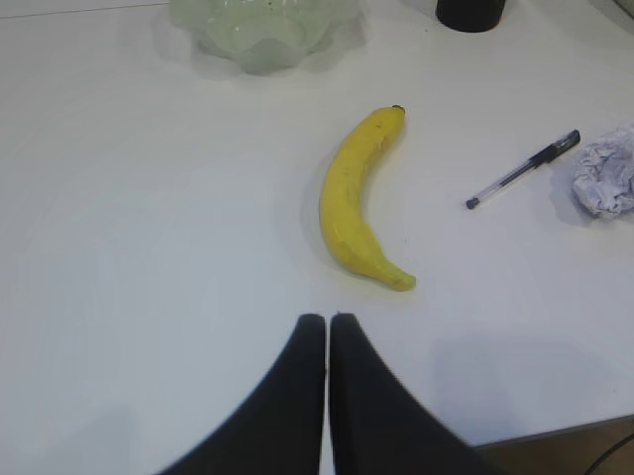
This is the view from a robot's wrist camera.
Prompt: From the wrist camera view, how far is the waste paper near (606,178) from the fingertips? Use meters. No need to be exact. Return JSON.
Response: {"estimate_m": 0.39}

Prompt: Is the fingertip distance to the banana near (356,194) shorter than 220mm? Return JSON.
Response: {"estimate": false}

